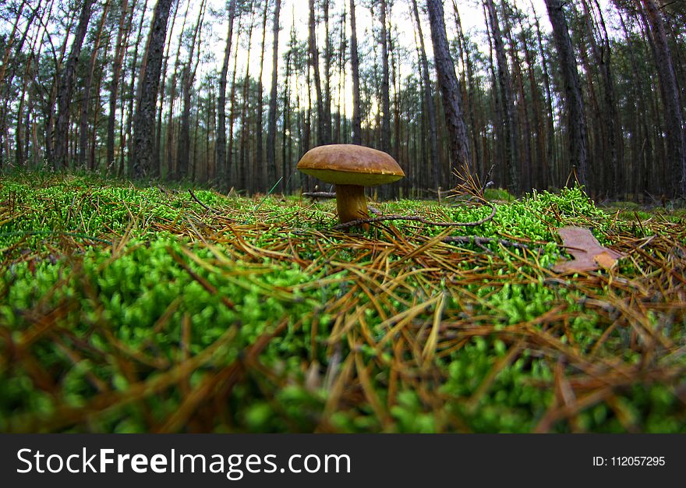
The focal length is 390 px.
Depth estimate for the twig at (415, 219), please. Report lengths in inches. Tell me briefly. -> Roughly 11.6 inches.
Depth estimate for the surface at (233, 387), please. Report lengths in inches. Tell me briefly. -> Roughly 5.2 inches.
Depth estimate for the mushroom cap at (350, 165), please. Report lengths in inches. Tell me briefly. -> Roughly 10.7 inches.
Depth estimate for the mushroom stem, please. Report lengths in inches. Tell me briefly. -> Roughly 12.6 inches.
Depth estimate for the brown leaf at (585, 251), please. Report lengths in inches. Tell me briefly. -> Roughly 9.9 inches.
